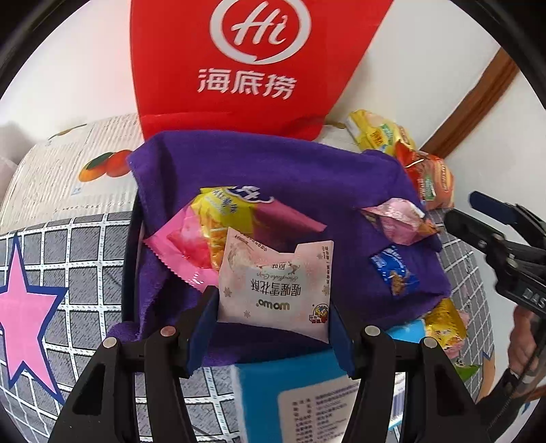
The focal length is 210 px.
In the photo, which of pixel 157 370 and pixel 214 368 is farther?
pixel 214 368

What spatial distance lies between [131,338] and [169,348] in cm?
6.1

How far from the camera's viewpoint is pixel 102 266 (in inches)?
5.47

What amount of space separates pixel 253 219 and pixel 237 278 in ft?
0.134

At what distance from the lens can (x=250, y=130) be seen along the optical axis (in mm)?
220

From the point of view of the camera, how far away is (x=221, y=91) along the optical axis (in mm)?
168

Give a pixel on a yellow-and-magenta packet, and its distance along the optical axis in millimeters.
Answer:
(235,208), 120 millimeters

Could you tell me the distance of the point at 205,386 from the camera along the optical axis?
125mm

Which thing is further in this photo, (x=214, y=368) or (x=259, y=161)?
(x=259, y=161)

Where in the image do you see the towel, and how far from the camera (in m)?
(273,167), 0.223 m

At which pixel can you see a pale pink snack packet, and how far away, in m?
(275, 286), 0.093 m

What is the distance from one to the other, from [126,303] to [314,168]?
0.763 ft

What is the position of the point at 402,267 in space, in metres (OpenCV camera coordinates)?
(0.151, 0.035, 0.202)

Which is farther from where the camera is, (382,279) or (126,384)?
(382,279)

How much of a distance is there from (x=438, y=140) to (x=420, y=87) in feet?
0.743

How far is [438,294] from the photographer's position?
0.608ft

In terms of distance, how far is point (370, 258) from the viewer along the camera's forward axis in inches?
8.20

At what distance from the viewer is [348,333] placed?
0.231 feet

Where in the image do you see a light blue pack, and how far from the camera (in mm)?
(307, 399), 90 mm

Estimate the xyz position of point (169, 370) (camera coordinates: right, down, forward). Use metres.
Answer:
(-0.032, 0.042, 0.051)

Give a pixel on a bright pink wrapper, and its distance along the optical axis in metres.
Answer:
(184, 249), 0.146 metres

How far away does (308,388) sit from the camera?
0.093 meters
